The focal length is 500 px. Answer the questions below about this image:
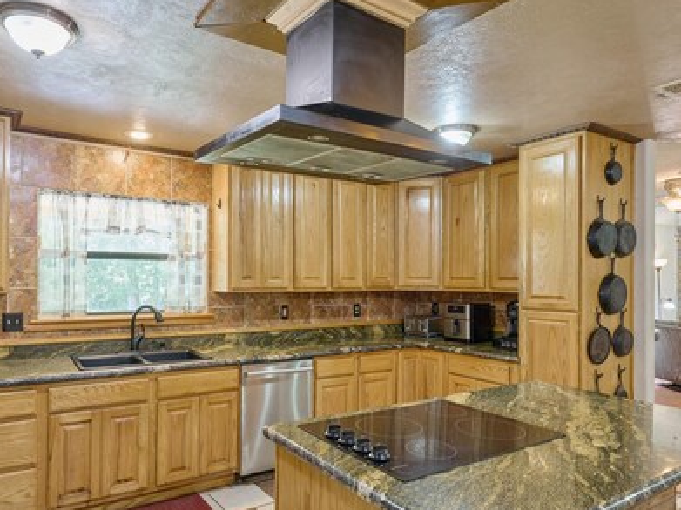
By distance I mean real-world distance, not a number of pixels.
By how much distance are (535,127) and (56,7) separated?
2.71 metres

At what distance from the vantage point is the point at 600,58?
90.7 inches

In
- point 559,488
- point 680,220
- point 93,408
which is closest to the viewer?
point 559,488

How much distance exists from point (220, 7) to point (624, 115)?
96.0 inches

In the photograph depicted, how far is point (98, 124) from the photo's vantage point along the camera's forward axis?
3.03 metres

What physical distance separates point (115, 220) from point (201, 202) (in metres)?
0.65

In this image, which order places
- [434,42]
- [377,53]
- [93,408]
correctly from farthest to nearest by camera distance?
[93,408] → [434,42] → [377,53]

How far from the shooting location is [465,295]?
4697mm

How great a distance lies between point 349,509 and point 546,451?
0.65m

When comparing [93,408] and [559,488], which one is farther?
[93,408]

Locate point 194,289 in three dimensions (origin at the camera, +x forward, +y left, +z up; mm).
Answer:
(3766, 1130, -271)

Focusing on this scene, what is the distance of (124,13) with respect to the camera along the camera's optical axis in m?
1.77

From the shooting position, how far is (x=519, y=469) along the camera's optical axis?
146cm

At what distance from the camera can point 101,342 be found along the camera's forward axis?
3.28m

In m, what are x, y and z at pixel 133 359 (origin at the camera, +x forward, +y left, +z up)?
(3.28, 1.42, -0.71)

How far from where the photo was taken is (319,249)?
406 cm

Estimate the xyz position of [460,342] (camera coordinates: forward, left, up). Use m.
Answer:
(4.25, -0.98, -0.73)

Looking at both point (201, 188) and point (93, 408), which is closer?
point (93, 408)

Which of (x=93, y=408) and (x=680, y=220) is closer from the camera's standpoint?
(x=93, y=408)

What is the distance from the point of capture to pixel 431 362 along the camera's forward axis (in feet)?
13.5

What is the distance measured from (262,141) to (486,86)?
1465mm

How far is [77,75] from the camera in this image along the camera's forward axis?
90.8 inches

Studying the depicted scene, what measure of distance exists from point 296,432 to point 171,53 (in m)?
1.62
